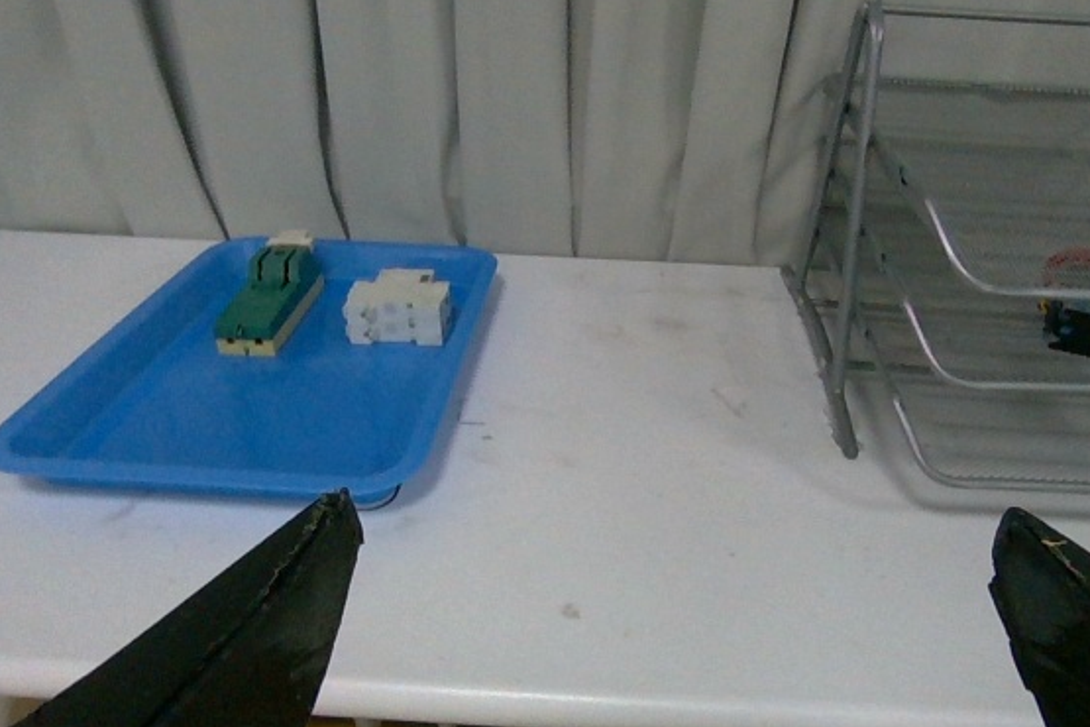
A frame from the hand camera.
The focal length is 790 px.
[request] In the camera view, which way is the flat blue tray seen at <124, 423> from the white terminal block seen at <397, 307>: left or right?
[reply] left
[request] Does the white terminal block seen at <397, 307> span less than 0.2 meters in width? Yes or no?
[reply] yes
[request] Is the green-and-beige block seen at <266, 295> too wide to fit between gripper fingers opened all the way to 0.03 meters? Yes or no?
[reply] yes
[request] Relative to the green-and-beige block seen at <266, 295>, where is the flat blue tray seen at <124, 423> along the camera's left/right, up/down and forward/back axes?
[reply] left by 0.052 meters / down by 0.092 meters / back by 0.109 meters
